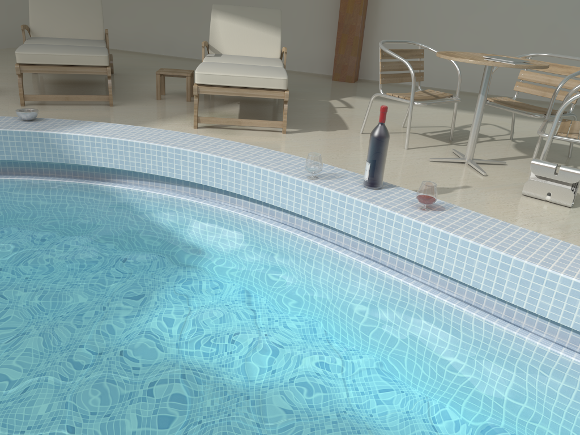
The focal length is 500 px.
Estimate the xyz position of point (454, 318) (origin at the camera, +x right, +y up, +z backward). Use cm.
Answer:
(73, -45, -222)

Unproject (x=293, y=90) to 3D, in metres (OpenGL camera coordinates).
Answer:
(0.04, 1.46, -5.78)

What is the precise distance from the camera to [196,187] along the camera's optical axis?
130 inches

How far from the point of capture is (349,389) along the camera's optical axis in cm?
176

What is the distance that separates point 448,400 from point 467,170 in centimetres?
202

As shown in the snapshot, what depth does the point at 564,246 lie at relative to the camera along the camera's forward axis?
2.20m

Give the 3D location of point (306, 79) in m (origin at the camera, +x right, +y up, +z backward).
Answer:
(0.22, 1.85, -6.71)

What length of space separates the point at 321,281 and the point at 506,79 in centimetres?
515

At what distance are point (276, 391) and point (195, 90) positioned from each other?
2.65 metres

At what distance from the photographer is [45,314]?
203 centimetres

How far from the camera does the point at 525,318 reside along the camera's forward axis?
2.20 metres

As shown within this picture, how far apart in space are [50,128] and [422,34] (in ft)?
16.1

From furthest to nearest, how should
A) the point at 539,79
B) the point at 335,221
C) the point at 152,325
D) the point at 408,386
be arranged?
1. the point at 539,79
2. the point at 335,221
3. the point at 152,325
4. the point at 408,386

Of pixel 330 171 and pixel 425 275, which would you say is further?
pixel 330 171

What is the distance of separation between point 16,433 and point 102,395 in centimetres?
26

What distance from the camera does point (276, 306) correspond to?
2.21 metres

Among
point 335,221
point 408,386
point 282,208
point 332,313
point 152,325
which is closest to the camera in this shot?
point 408,386

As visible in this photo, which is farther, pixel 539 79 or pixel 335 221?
pixel 539 79

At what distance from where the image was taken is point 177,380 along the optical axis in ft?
5.72

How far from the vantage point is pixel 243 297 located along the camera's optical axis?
2.25 m

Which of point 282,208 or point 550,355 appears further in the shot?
point 282,208

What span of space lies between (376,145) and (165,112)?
234cm

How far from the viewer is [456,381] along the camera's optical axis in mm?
1847
